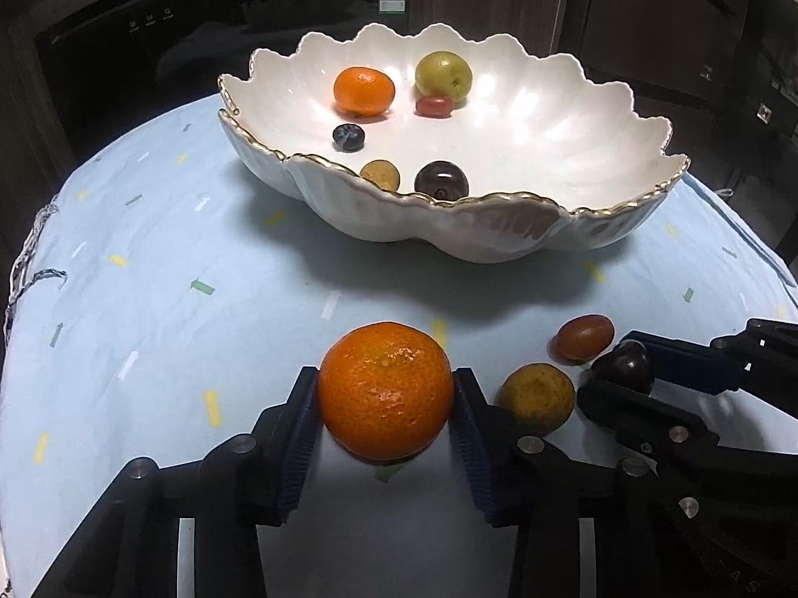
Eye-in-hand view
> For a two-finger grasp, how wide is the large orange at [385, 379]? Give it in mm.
41 millimetres
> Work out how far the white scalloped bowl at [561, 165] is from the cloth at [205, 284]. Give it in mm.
236 millimetres
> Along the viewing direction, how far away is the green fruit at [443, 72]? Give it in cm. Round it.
25 centimetres
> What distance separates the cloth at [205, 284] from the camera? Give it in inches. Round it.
6 inches
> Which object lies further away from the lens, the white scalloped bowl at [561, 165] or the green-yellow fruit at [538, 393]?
the white scalloped bowl
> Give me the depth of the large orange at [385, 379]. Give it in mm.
99 millimetres
